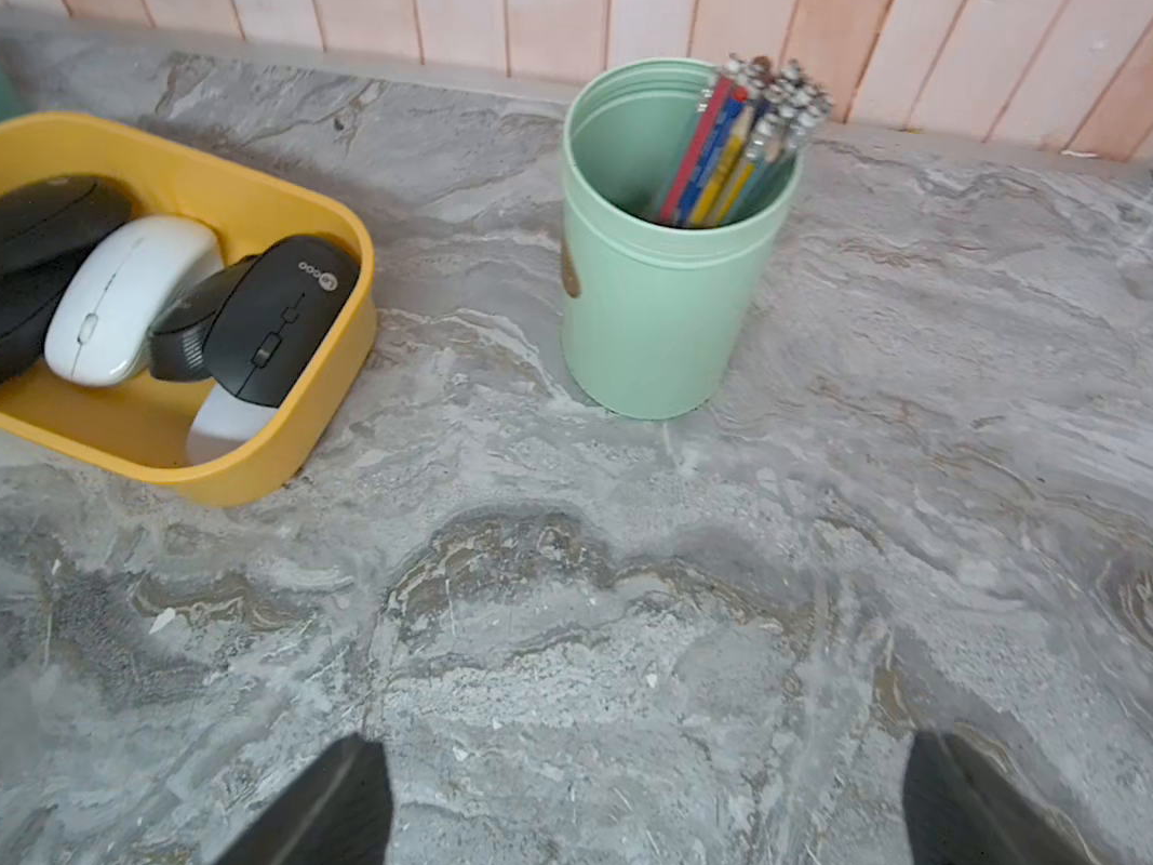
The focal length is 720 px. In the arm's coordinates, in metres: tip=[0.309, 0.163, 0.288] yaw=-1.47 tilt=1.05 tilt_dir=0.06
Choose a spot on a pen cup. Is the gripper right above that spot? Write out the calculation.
Pen cup: at (656, 304)
Going straight down, the gripper lands at: (611, 843)
Gap right in the image ≈ 0.010 m
Gap up in the image ≈ 0.203 m
Image right, in the arm's axes = (cos(yaw), sin(yaw)) = (cos(-1.47), sin(-1.47)) = (0.101, -0.995)
Image up, in the arm's axes = (-sin(yaw), cos(yaw)) = (0.995, 0.101)
Move = gap right × image right + gap up × image up = 0.010 × (0.101, -0.995) + 0.203 × (0.995, 0.101) = (0.203, 0.011) m
Goal = tip + move = (0.309, 0.163) + (0.203, 0.011) = (0.512, 0.174) m
Length of the move = √(0.203² + 0.011²) = 0.203 m
Lined up (within 0.02 m)? 0.203 ≥ 0.02, so no
